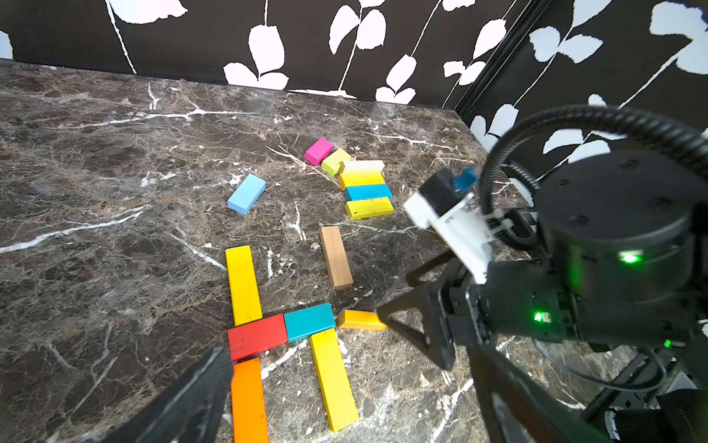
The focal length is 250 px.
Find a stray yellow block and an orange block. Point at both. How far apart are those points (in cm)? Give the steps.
Stray yellow block: pixel (340, 407), depth ≈ 26.6 cm
Orange block: pixel (247, 383), depth ≈ 25.0 cm
Gap across the image ≈ 9.9 cm
Depth gap = 26.6 - 25.0 = 1.6 cm
Total distance = √(gap across the image² + depth gap²) = √(9.9² + 1.6²) = 10.0 cm
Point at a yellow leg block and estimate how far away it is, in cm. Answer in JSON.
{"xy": [377, 206], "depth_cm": 44.9}
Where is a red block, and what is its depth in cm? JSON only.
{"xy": [254, 337], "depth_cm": 27.4}
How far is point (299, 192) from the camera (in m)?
0.425
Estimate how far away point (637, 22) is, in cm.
51.1
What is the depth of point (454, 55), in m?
0.713
